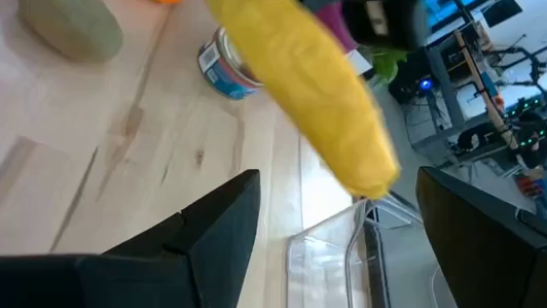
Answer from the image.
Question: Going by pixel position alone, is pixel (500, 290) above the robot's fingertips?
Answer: No

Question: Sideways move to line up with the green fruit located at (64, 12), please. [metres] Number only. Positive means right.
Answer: -0.190

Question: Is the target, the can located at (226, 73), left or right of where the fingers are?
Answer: left

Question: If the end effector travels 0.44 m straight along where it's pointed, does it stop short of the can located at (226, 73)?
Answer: No

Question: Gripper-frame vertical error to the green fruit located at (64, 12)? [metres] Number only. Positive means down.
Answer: -0.050

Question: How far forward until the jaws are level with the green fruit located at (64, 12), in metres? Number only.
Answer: 0.153

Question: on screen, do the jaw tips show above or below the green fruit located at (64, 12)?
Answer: Below

